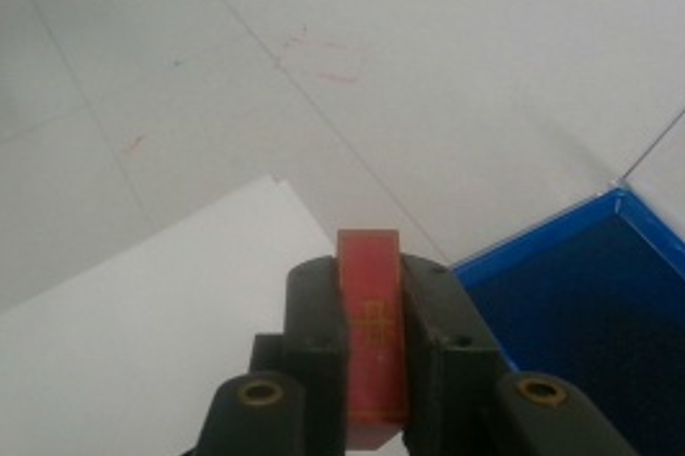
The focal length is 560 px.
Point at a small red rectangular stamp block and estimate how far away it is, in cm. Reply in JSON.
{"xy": [366, 251], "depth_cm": 10.2}
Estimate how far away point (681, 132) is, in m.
0.23
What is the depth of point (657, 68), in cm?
25.6
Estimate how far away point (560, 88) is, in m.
0.26
